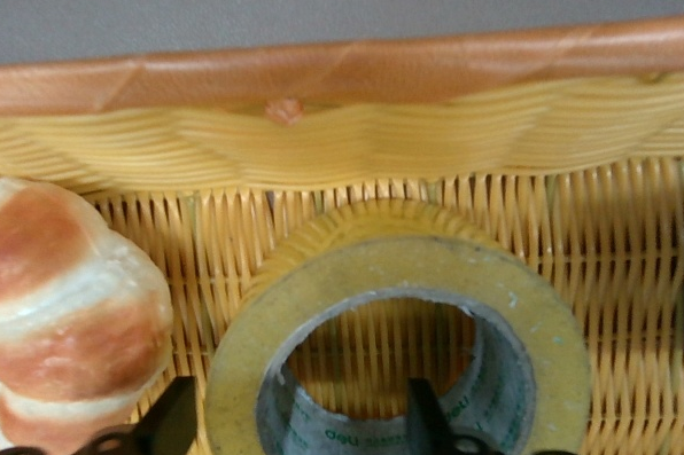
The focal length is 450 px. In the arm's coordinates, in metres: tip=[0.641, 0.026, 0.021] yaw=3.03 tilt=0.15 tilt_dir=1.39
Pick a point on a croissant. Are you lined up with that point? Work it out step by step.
Croissant: at (55, 319)
Where the gripper would land: (300, 411)
Offset right in the picture ≈ -0.064 m
Offset up in the picture ≈ 0.050 m
Picture right, in the arm's axes = (cos(yaw), sin(yaw)) = (cos(3.03), sin(3.03)) = (-0.994, 0.111)
Picture up, in the arm's axes = (-sin(yaw), cos(yaw)) = (-0.111, -0.994)
Move = offset right × picture right + offset up × picture up = -0.064 × (-0.994, 0.111) + 0.050 × (-0.111, -0.994) = (0.058, -0.057) m
Goal = tip + move = (0.641, 0.026) + (0.058, -0.057) = (0.699, -0.031) m
Length of the move = √(0.058² + (-0.057)²) = 0.081 m
Lined up (within 0.02 m)? 0.081 ≥ 0.02, so no
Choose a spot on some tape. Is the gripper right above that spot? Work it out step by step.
Tape: at (399, 347)
Where the gripper would land: (300, 411)
Offset right in the picture ≈ 0.040 m
Offset up in the picture ≈ 0.015 m
Picture right, in the arm's axes = (cos(yaw), sin(yaw)) = (cos(3.03), sin(3.03)) = (-0.994, 0.111)
Picture up, in the arm's axes = (-sin(yaw), cos(yaw)) = (-0.111, -0.994)
Move = offset right × picture right + offset up × picture up = 0.040 × (-0.994, 0.111) + 0.015 × (-0.111, -0.994) = (-0.041, -0.010) m
Goal = tip + move = (0.641, 0.026) + (-0.041, -0.010) = (0.600, 0.016) m
Length of the move = √((-0.041)² + (-0.010)²) = 0.042 m
Lined up (within 0.02 m)? 0.042 ≥ 0.02, so no
